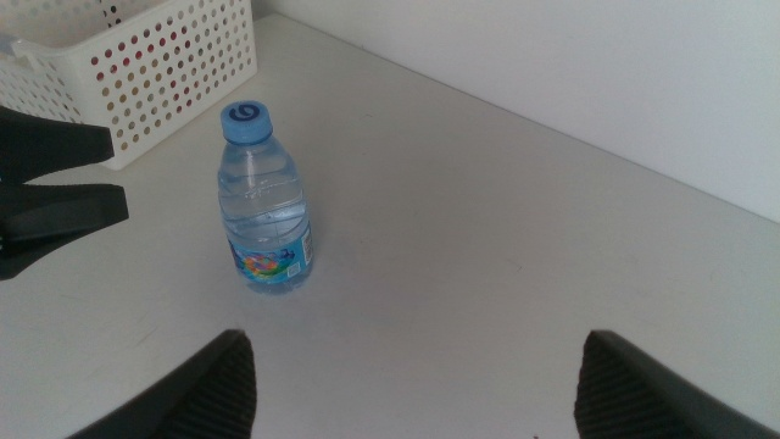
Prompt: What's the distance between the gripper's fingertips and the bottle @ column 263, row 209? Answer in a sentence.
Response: Distance is 29 cm.

